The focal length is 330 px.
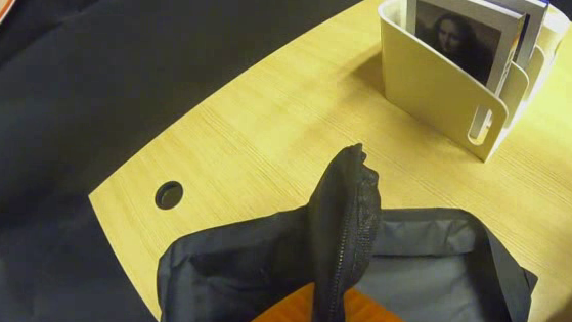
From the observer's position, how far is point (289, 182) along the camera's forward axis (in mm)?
488

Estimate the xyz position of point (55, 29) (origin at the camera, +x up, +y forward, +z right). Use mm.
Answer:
(196, 321, -312)

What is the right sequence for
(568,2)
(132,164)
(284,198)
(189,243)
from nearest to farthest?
(189,243)
(284,198)
(132,164)
(568,2)

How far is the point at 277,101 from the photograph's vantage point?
1.942ft

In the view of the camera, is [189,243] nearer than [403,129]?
Yes

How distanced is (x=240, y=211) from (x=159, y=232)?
0.145 metres

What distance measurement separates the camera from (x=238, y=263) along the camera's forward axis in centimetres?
36.7

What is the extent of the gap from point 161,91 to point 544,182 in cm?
66.2

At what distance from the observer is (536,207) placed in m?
0.375

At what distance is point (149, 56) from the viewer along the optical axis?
1.534ft

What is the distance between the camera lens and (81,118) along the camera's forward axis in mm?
455

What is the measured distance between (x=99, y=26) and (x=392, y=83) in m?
0.458

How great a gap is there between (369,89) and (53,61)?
52.5 centimetres

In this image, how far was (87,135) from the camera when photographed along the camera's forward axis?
19.19 inches

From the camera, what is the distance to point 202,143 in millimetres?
572

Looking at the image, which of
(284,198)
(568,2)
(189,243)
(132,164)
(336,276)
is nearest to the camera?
(336,276)

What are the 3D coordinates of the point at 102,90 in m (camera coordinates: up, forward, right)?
(0.125, 0.451, -0.293)

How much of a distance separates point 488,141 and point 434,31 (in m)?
0.193

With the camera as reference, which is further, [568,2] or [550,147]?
[568,2]

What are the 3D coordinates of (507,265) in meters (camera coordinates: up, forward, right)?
(-0.137, 0.294, 0.249)

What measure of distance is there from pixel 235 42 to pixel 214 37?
53 mm

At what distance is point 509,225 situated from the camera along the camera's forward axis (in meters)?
0.374

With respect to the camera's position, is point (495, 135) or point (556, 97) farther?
point (556, 97)
